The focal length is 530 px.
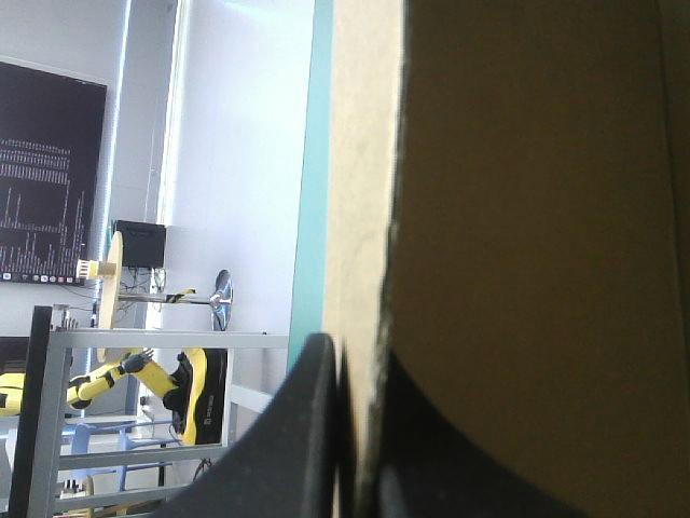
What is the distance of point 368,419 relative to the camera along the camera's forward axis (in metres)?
0.077

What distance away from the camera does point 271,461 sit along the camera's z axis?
0.071 metres

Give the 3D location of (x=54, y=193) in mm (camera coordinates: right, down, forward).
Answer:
(-1999, -271, 3760)

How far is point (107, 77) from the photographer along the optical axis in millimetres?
4016

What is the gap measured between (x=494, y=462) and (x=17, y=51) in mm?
4467

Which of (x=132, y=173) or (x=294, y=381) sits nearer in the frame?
(x=294, y=381)

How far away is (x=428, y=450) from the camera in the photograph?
7.2 cm

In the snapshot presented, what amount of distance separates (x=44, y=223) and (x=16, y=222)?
0.164 m

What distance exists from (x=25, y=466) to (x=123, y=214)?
3.276 m

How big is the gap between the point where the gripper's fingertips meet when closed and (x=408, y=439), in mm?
45

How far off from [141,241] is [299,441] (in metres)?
4.138

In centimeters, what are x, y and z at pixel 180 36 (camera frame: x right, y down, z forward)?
(-128.7, -158.1, 432.2)

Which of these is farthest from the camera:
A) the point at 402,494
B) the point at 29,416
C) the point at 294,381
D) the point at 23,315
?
the point at 23,315

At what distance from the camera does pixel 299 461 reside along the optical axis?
2.77 inches

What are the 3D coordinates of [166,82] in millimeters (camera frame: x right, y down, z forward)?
(-1380, -1190, 4256)

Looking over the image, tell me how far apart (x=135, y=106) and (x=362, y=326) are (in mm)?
4438

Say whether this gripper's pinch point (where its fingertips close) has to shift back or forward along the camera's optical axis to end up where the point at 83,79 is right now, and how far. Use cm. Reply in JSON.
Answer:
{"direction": "forward", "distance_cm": 380.2}

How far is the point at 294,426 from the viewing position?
0.080 metres

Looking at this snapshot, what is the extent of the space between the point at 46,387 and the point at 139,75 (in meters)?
3.597

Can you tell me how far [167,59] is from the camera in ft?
14.015

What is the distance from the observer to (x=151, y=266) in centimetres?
395.4

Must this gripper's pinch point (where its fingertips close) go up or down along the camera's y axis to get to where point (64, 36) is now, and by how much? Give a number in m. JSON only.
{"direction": "up", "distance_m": 1.445}

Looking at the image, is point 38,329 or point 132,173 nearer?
point 38,329

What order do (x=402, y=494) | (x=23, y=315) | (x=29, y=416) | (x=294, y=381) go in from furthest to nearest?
(x=23, y=315) > (x=29, y=416) > (x=294, y=381) > (x=402, y=494)

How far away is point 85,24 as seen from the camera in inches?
155.92

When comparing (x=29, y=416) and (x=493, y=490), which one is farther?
(x=29, y=416)

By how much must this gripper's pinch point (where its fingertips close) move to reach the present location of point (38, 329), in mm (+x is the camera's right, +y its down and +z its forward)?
(-573, 152, 898)
